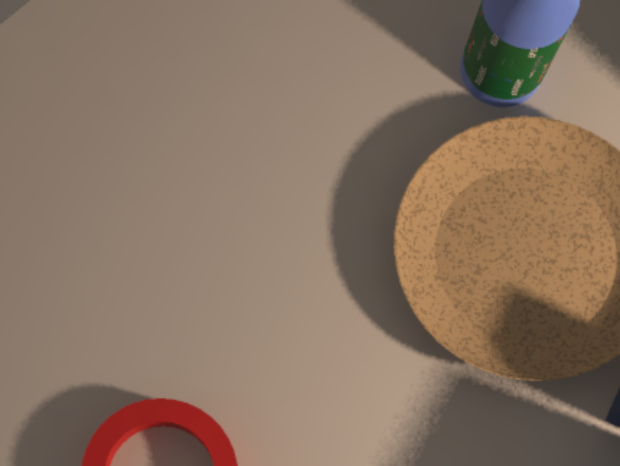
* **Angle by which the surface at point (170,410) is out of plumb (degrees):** 90 deg
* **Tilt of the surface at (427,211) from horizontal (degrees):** 29 deg
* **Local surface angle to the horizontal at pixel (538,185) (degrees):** 0 deg
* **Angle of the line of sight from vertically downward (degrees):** 17 deg
